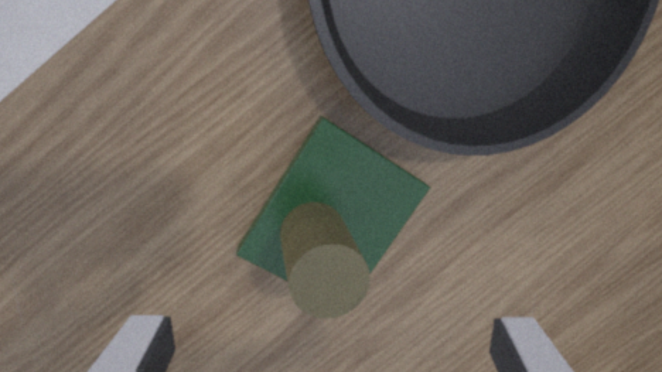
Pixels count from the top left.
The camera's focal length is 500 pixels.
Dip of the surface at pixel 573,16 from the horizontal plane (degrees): 0
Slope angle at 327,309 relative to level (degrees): 0
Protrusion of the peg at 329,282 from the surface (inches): 1.8
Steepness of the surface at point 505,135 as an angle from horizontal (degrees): 81
